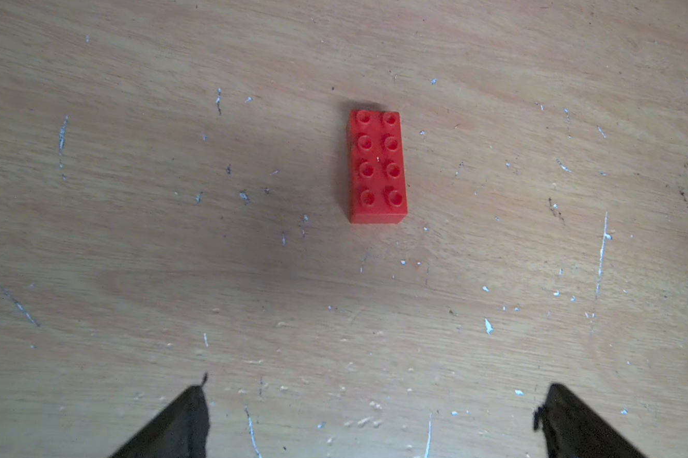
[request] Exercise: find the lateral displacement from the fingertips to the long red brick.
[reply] 7 mm right
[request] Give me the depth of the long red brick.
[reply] 209 mm
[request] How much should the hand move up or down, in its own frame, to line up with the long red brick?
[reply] 14 mm up
